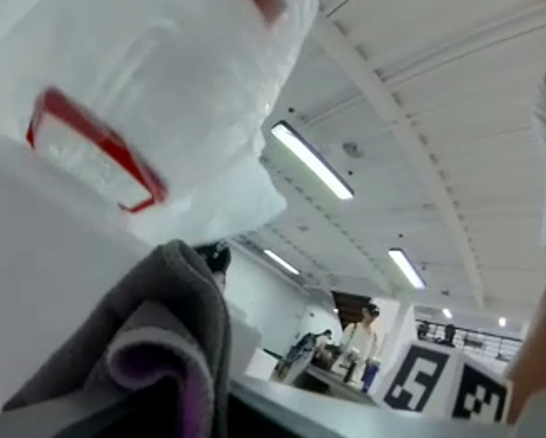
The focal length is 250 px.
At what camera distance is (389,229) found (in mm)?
3876

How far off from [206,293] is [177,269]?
1.5 cm

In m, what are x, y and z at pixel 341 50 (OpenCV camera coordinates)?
(0.569, -1.257, 1.810)

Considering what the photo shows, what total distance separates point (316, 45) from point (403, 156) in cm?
139.2

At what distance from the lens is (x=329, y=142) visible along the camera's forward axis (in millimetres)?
2946

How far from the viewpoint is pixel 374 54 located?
6.110ft

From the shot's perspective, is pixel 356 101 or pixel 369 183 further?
pixel 369 183

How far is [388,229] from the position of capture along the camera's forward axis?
391.2cm

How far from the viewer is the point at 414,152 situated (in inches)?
94.25

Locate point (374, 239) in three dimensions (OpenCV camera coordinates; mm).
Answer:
(1727, 326, 4333)

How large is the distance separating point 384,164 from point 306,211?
1.764 meters

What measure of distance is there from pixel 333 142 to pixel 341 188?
51.2cm

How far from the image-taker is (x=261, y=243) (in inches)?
233.23

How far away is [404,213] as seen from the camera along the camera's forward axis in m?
3.405

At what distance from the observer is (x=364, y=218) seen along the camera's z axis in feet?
12.941
